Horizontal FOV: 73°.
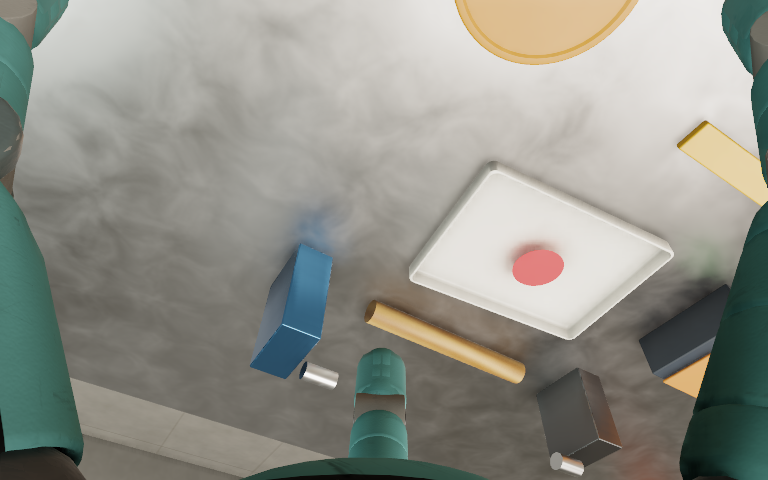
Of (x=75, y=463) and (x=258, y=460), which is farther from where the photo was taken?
(x=258, y=460)

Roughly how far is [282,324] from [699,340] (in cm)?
44.9

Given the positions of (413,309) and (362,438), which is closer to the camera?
(362,438)

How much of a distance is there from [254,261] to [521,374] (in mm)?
357

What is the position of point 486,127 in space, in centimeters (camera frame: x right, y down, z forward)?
(8.9, -9.8, 44.9)

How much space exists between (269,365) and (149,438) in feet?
8.21

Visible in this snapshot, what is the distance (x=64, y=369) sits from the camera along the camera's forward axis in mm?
70

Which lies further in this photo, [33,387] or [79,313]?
[79,313]

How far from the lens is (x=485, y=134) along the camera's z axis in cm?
45.4

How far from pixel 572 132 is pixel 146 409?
8.197ft

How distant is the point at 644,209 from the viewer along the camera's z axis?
1.651ft

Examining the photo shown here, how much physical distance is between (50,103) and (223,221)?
17.9cm

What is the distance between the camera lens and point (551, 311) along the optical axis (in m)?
0.60

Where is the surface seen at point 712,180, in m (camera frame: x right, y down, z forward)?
(0.305, -0.055, 0.479)

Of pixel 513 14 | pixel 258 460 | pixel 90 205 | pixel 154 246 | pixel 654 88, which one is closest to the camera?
pixel 513 14

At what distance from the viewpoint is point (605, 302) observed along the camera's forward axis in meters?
0.58

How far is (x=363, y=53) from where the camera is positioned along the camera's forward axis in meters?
0.41

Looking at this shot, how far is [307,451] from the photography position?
263.8cm

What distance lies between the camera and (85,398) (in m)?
2.36

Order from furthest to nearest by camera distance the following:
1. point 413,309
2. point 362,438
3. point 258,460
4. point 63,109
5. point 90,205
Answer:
1. point 258,460
2. point 413,309
3. point 90,205
4. point 63,109
5. point 362,438

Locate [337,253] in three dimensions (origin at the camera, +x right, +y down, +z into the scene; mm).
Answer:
(-50, 14, 553)

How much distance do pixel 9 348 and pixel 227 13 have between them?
384 mm

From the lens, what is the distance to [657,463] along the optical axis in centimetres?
84.4
